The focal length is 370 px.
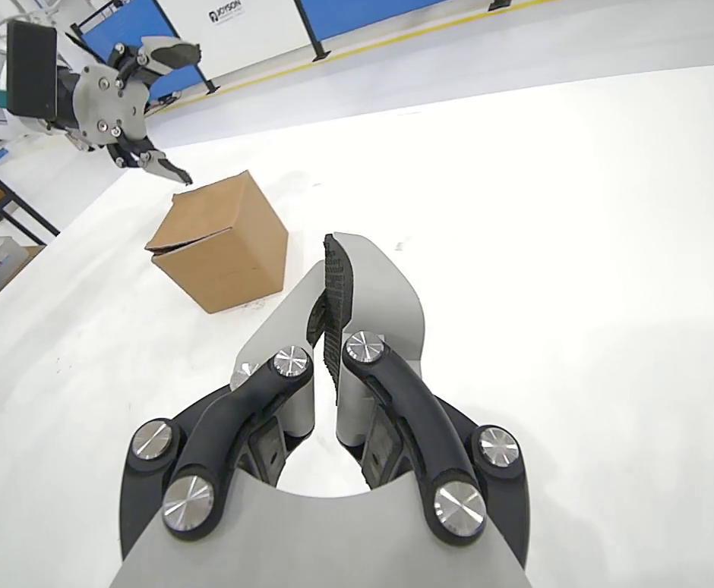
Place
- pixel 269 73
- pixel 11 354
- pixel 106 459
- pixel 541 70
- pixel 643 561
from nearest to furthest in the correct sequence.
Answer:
pixel 643 561
pixel 106 459
pixel 11 354
pixel 541 70
pixel 269 73

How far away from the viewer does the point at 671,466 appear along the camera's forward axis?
0.16 meters

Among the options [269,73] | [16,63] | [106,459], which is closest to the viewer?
[16,63]

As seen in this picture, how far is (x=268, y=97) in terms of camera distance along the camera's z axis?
2630mm

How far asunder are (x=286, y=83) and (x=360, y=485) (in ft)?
10.15

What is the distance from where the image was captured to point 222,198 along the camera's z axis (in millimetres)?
299

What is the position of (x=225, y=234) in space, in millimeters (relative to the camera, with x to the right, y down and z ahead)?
(-105, -44, 271)

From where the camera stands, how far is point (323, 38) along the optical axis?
2641 millimetres

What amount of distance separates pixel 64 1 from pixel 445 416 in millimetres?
4855

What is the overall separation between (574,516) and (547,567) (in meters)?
0.02

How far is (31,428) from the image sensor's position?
336 millimetres

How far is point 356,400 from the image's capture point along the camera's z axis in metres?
0.08

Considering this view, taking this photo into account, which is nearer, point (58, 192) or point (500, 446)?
point (500, 446)

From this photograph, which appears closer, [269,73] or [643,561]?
[643,561]

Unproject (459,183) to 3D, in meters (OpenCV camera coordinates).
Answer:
(0.087, -0.097, 0.323)

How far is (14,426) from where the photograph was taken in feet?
1.14

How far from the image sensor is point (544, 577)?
15.8cm

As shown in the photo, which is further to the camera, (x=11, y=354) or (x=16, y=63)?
(x=11, y=354)

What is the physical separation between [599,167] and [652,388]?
175 mm

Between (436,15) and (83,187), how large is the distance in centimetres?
298.4

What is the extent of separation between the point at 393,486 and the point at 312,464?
0.18 metres

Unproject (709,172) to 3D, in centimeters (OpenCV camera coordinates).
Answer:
(23.9, -8.0, 23.4)

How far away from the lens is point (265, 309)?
320mm
